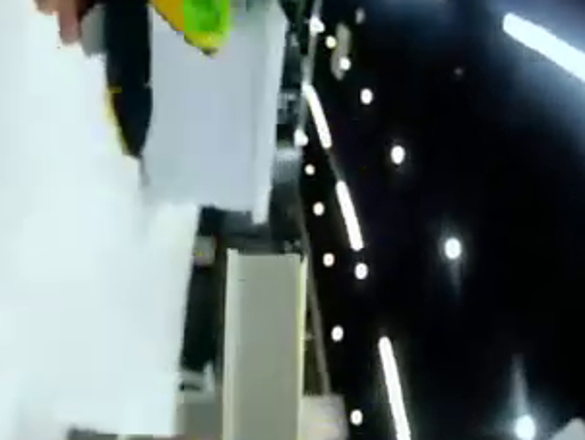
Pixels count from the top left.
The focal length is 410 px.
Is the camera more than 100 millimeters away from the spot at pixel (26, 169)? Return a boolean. true
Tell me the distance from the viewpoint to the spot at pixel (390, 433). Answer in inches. 168.0
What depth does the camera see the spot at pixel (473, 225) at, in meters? 3.117
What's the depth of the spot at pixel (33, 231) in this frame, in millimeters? 328
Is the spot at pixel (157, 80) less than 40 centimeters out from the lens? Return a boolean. false
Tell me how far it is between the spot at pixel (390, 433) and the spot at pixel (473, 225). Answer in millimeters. 2726
